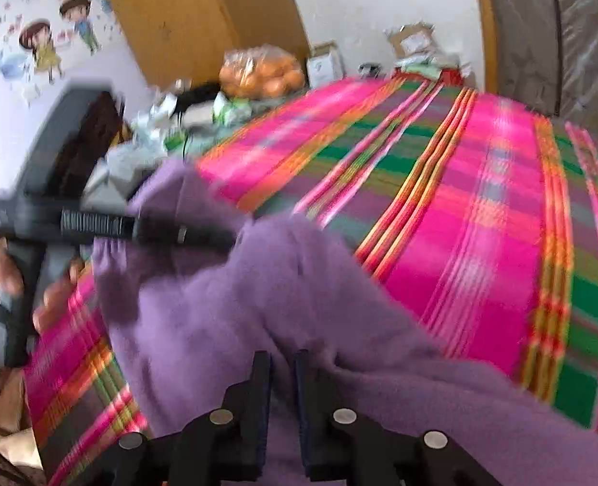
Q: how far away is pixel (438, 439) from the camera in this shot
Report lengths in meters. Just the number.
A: 0.058
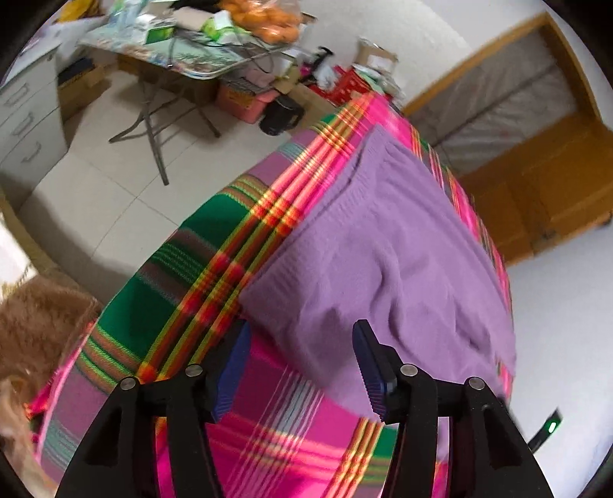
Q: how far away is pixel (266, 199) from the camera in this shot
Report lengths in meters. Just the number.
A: 0.159
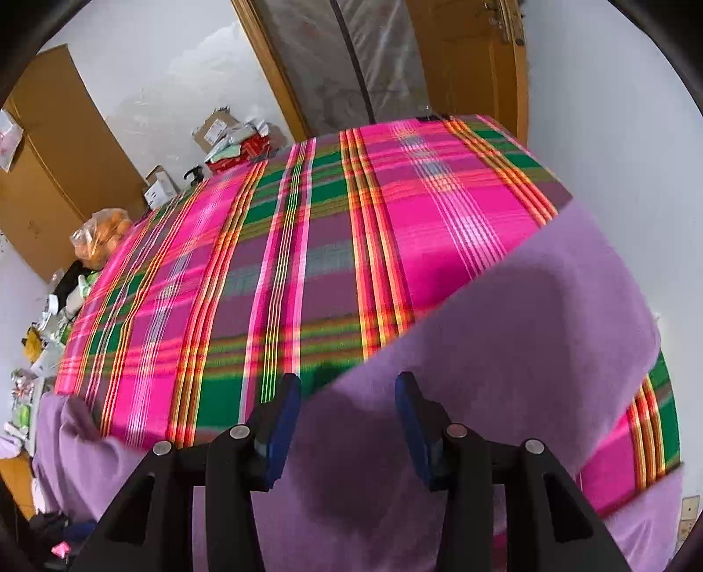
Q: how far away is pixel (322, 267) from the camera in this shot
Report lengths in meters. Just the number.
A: 0.190
